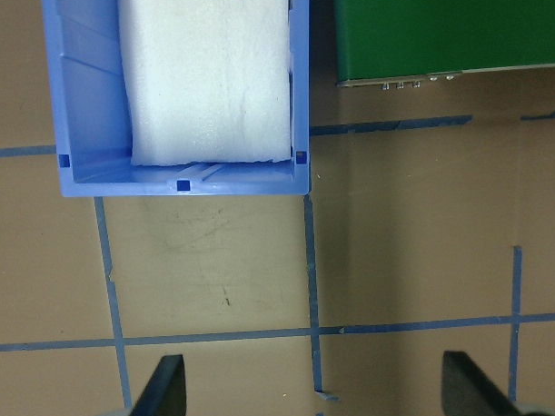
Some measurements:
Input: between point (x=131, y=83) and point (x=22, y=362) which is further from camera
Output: Point (x=22, y=362).
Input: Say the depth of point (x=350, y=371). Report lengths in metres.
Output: 0.519 meters.
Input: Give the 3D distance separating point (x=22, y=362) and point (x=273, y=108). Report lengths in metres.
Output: 0.444 meters.
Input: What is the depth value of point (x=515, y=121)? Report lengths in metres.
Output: 0.463 meters.
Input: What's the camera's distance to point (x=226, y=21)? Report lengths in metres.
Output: 0.417 meters.
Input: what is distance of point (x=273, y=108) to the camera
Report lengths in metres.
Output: 0.430 meters.
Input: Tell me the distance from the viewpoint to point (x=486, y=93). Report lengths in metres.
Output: 0.458 meters.
